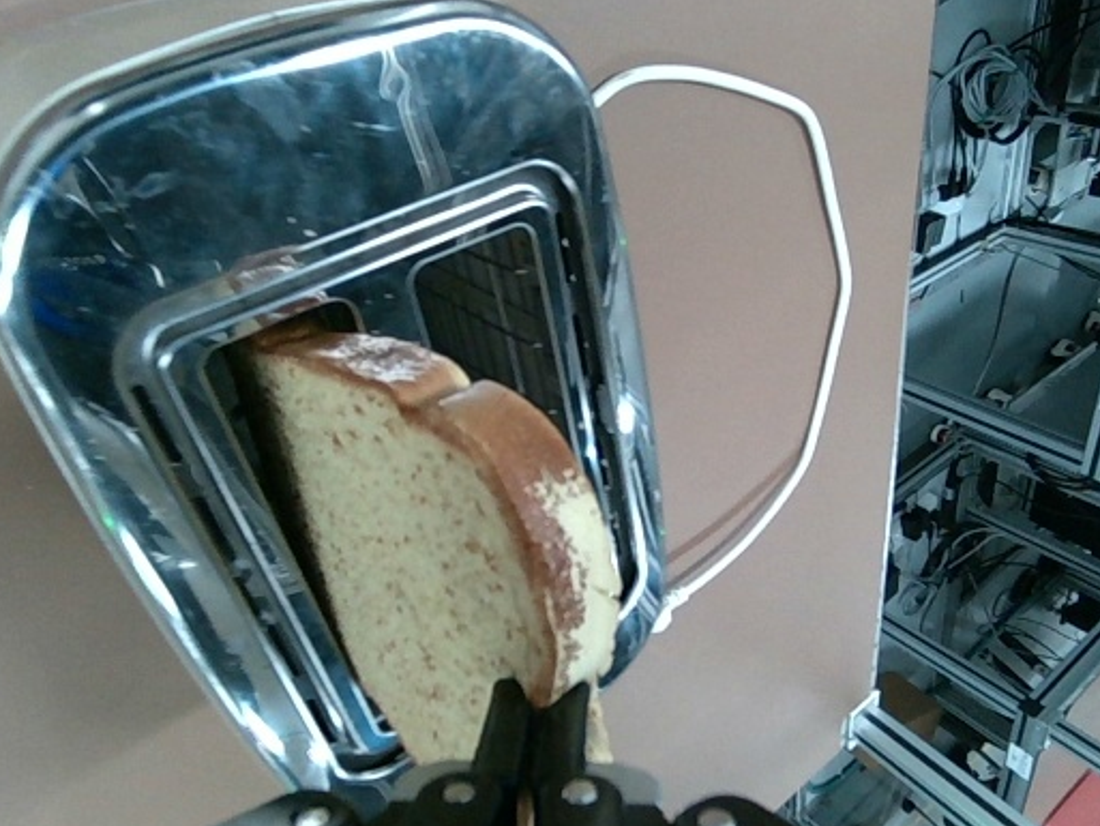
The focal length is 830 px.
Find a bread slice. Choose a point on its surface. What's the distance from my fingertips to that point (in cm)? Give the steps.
Where the fingertips would meet: pixel (544, 731), depth ≈ 16.4 cm
Bread slice: pixel (449, 520), depth ≈ 15.0 cm
Ahead = object depth - fingertip depth = 15.0 - 16.4 = -1.4 cm
Right of the fingertips ≈ -1.6 cm
Down from the fingertips ≈ -4.3 cm
Straight-line distance = √(ahead² + right² + down²) = √((-1.4)² + (-1.6)² + (-4.3)²) = 4.8 cm
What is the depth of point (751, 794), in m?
0.858
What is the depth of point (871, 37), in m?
0.530
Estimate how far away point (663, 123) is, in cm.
45.8
